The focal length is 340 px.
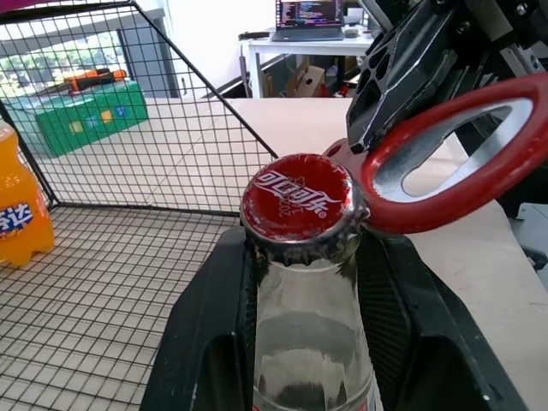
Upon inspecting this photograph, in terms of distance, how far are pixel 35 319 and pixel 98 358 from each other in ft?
0.251

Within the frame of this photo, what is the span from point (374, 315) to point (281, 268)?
23 millimetres

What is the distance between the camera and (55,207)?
0.408 meters

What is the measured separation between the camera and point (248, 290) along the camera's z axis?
0.227 feet

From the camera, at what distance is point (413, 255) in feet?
0.237

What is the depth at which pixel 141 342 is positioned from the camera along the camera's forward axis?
24.0 cm

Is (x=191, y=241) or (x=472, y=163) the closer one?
(x=472, y=163)

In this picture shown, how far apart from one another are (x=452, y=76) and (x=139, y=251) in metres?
0.300

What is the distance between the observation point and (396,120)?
90mm

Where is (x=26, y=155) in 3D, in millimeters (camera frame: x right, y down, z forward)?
(-277, -58, 371)

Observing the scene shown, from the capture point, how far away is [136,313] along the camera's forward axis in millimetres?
262

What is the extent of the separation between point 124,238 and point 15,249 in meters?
0.093

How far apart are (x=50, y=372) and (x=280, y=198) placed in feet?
0.800

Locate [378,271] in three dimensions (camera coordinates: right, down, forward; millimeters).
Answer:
(23, 14, 73)

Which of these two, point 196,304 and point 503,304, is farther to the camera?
point 503,304

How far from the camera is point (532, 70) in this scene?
0.116 meters

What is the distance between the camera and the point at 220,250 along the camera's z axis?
3.20 inches

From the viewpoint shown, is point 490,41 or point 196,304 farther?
point 490,41

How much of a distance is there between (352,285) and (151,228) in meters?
0.309

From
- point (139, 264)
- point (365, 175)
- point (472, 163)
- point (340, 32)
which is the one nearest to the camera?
point (472, 163)

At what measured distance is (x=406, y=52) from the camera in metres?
0.096

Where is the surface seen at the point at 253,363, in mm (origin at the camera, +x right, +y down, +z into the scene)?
(-4, 32, 69)

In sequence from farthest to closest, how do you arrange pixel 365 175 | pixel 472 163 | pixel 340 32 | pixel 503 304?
pixel 340 32 → pixel 503 304 → pixel 365 175 → pixel 472 163
